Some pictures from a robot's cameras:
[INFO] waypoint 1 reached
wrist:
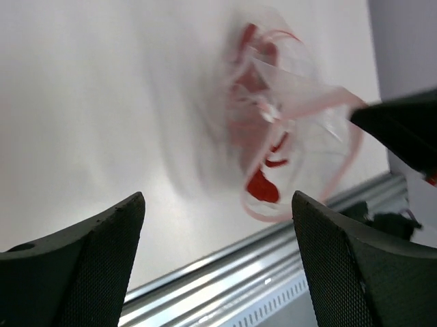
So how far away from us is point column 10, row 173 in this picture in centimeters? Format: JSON {"estimate_cm": 27.5}
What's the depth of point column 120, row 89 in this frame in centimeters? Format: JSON {"estimate_cm": 33.8}
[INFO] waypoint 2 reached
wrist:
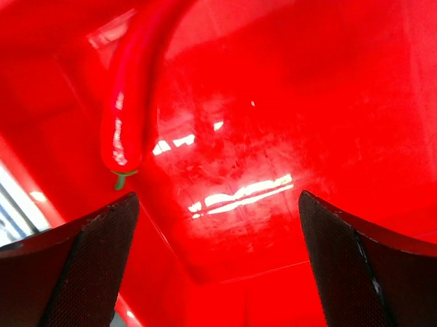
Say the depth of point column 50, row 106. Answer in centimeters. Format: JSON {"estimate_cm": 18.0}
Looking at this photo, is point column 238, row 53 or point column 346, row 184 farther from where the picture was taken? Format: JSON {"estimate": "point column 346, row 184"}
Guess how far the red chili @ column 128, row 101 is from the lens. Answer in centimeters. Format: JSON {"estimate_cm": 19.3}
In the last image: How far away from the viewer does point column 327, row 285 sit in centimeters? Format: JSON {"estimate_cm": 11.1}
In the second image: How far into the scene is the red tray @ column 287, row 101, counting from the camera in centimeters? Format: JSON {"estimate_cm": 19.6}
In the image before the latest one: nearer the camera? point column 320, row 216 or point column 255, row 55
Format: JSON {"estimate": "point column 320, row 216"}
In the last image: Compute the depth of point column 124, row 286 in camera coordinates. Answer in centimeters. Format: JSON {"estimate_cm": 19.3}
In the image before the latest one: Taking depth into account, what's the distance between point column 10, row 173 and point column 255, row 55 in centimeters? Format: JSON {"estimate_cm": 37.7}
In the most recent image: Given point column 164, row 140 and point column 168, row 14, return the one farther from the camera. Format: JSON {"estimate": "point column 164, row 140"}
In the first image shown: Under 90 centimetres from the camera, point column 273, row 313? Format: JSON {"estimate": true}
